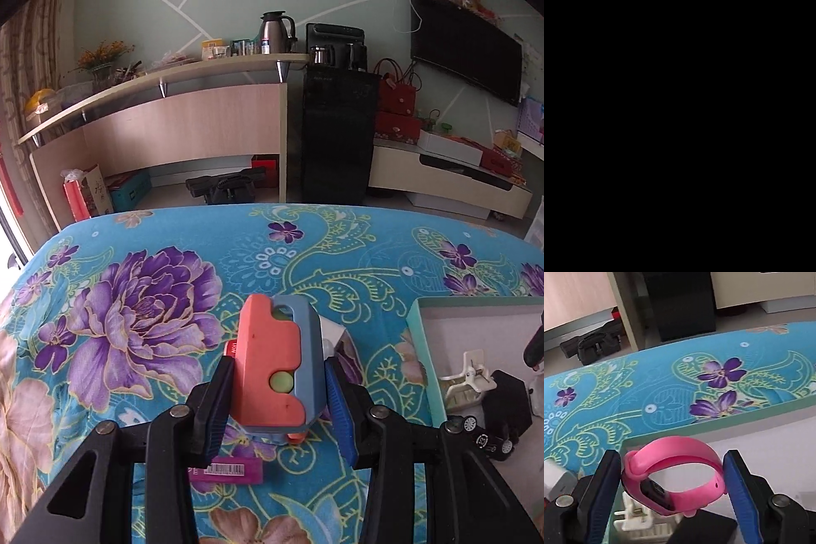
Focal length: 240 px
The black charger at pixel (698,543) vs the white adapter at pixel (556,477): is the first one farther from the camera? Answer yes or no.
No
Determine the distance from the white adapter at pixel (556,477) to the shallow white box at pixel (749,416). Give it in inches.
8.5 in
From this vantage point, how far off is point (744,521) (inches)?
3.1 in
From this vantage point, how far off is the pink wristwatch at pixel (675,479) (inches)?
9.0 in
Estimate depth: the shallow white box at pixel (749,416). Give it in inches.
9.2 in
